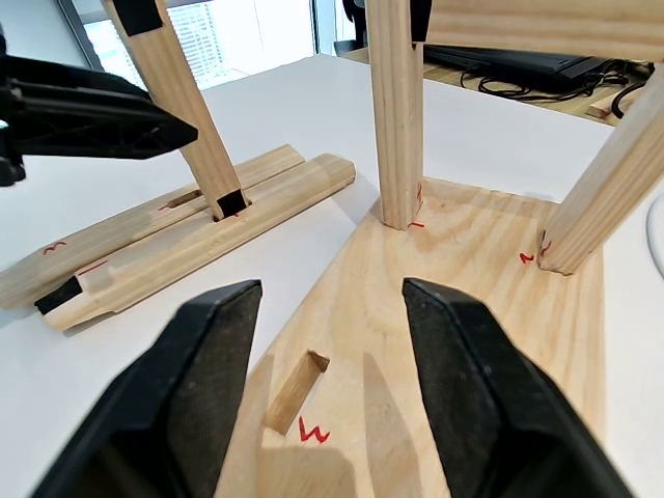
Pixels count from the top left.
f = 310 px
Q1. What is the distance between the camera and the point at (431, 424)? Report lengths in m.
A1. Maybe 0.083 m.

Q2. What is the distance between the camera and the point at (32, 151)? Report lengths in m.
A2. Maybe 0.135 m.

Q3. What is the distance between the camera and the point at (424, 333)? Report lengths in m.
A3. Maybe 0.086 m.

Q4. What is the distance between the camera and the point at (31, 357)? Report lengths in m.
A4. Maybe 0.189 m.

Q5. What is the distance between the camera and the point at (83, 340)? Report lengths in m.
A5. Maybe 0.195 m.

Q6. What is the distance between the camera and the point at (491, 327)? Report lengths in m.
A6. Maybe 0.066 m.

